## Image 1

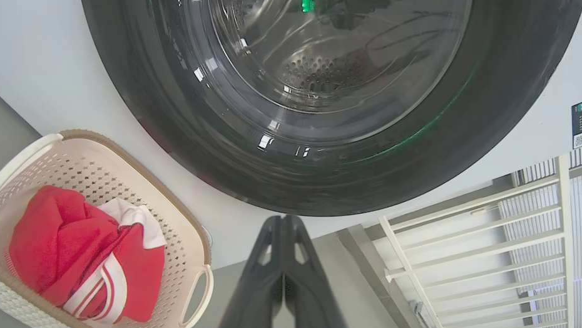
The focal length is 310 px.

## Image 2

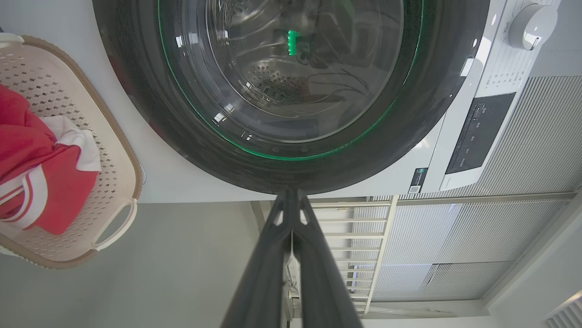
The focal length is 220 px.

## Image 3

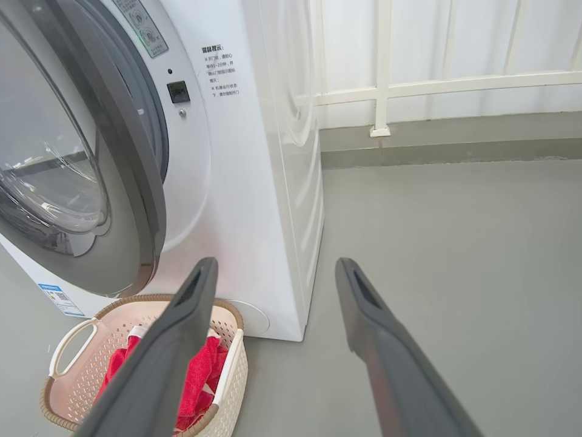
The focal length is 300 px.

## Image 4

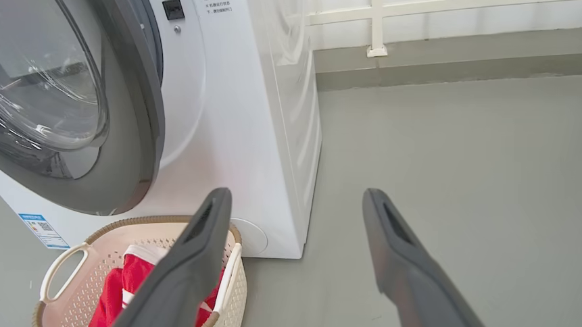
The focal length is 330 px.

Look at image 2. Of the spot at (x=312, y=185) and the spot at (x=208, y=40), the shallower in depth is the spot at (x=208, y=40).
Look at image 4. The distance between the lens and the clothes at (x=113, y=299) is 18 in.
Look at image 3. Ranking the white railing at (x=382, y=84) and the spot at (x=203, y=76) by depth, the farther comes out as the white railing at (x=382, y=84).
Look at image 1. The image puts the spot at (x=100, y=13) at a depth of 14 in.
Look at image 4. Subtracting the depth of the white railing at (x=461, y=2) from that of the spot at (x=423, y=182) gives -13 in.
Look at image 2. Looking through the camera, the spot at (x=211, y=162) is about 15 in away.
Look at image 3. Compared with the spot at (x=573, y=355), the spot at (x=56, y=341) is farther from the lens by 7 in.
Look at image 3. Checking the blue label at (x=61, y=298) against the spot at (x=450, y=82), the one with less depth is the blue label at (x=61, y=298).
